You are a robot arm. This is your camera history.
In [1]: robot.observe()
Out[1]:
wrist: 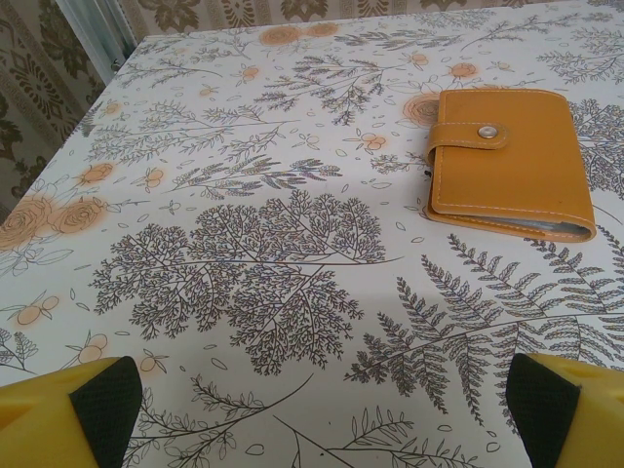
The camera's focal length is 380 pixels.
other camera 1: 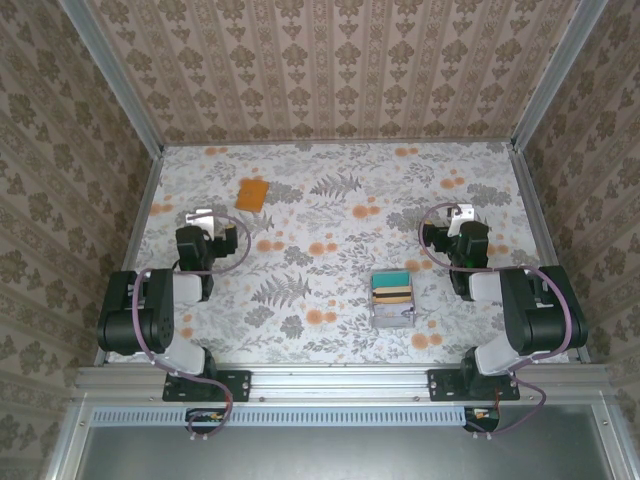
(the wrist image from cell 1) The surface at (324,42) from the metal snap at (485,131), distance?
They're about 19.9 cm apart.
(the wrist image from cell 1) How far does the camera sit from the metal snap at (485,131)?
I'd estimate 20.2 cm.
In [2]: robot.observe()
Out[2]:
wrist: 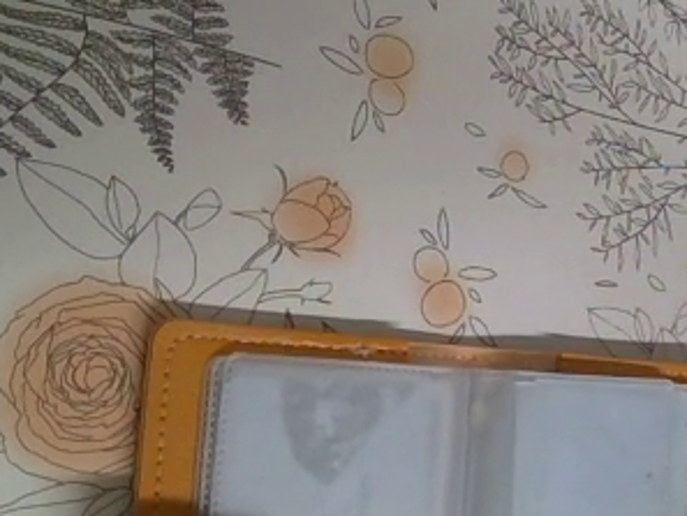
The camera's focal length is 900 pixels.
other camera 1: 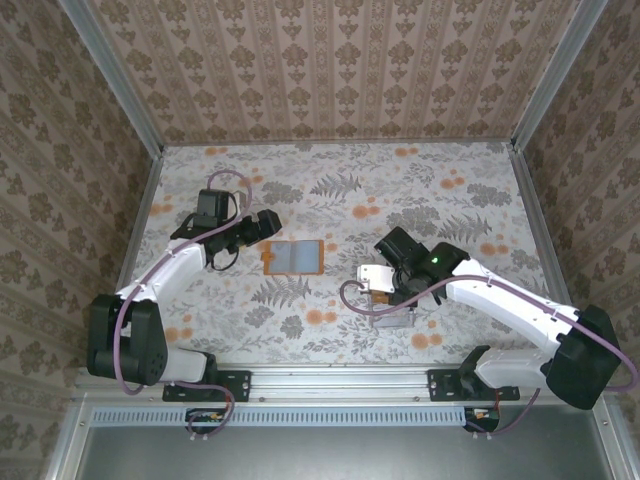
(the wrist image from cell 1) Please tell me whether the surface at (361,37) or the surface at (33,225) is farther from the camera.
I'd go with the surface at (361,37).
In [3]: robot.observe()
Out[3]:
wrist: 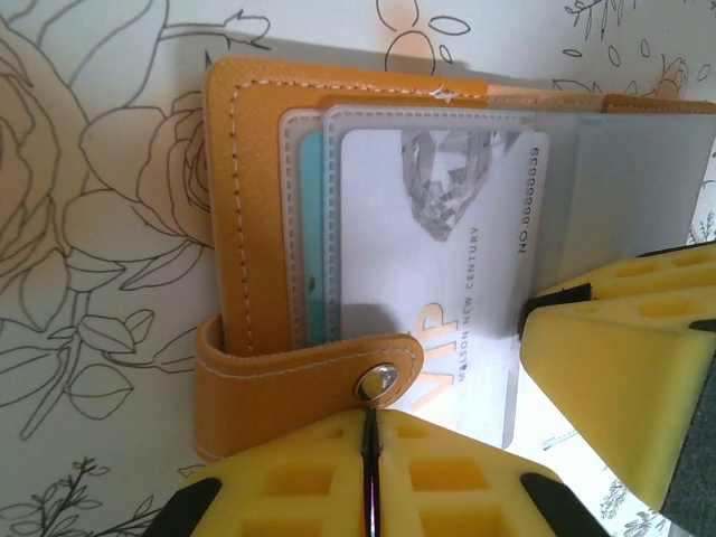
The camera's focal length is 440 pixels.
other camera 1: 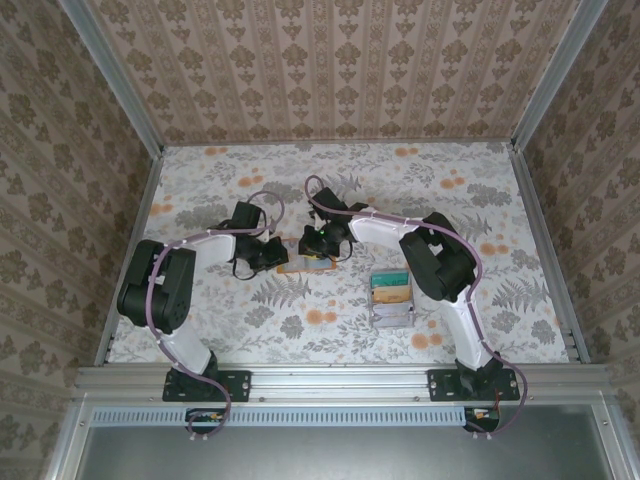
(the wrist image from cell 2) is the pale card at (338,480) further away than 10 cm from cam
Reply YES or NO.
YES
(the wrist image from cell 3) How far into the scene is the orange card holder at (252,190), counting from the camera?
Somewhere near 7.1 cm.
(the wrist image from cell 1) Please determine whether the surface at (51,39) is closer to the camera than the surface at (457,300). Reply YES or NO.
NO
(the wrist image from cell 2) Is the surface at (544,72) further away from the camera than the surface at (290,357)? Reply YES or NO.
YES
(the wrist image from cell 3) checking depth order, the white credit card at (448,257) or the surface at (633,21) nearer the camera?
Should be the white credit card at (448,257).
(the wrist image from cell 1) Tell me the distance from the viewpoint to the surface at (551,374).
Estimated at 7.7 cm.
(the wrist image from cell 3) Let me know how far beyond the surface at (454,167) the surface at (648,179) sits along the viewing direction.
4.6 cm more distance.
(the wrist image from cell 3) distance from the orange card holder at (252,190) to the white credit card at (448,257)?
roughly 4.5 cm
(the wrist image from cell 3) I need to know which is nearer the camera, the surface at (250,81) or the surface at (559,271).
The closer one is the surface at (250,81).
